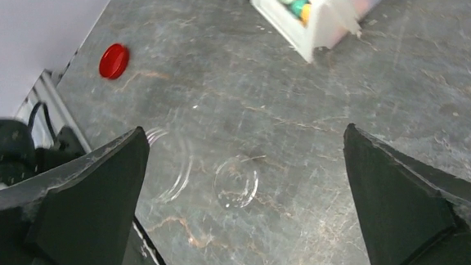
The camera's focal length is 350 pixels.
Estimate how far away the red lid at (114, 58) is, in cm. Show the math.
Physical size ≈ 5.9 cm
Opposite edges: (108, 78), (119, 44)
Apparent size = √((119 − 108)² + (78 − 44)²) = 36 px
Distance = focal length × physical size / apparent size = 350 × 5.9 / 36 = 57.4 cm
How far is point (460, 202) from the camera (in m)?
0.072
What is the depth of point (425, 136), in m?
0.294
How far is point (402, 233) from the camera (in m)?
0.094
